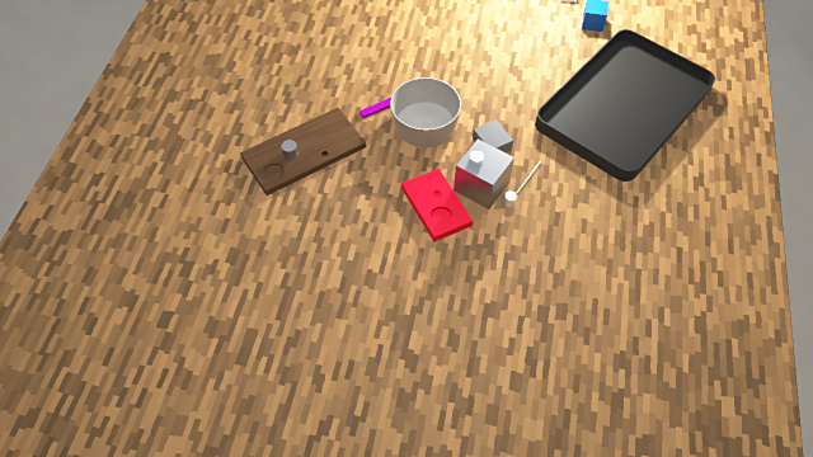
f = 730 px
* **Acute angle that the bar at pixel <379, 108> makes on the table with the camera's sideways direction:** 30°
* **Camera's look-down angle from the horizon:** 57°
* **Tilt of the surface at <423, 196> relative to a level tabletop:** 0°
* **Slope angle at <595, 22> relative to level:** 90°
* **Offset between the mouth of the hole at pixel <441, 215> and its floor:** 0.007 m
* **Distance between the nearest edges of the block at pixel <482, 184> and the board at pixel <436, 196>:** 0.006 m
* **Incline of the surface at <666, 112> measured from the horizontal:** 0°
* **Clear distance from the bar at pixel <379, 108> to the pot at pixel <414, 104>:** 0.012 m
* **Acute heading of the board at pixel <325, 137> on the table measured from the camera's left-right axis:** 33°
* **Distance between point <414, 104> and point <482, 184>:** 0.240 m
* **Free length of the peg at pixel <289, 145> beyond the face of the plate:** 0.022 m
